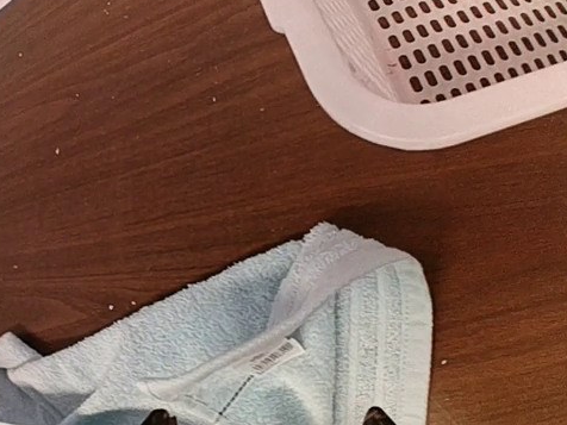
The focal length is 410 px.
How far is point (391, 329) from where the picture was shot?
194 mm

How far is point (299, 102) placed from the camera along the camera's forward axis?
0.796 feet

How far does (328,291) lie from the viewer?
17.0 cm

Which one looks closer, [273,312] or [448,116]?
[448,116]

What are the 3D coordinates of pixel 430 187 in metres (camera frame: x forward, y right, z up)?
(0.208, 0.079, 0.013)

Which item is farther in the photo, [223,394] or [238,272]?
[238,272]

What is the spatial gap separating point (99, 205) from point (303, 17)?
220 mm

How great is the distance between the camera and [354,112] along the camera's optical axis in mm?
118

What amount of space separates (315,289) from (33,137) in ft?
1.02

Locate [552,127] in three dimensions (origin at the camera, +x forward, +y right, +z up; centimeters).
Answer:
(18.9, 15.1, 4.7)

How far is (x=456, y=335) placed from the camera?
18.9 cm

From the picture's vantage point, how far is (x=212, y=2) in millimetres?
284

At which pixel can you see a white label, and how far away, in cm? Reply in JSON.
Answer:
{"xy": [276, 356], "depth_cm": 19.1}

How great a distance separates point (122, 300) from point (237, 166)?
0.12m

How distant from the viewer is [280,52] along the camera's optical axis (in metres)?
0.25

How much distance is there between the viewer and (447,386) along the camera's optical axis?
18.5 cm

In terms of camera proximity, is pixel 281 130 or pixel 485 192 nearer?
pixel 485 192

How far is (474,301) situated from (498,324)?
0.059 feet
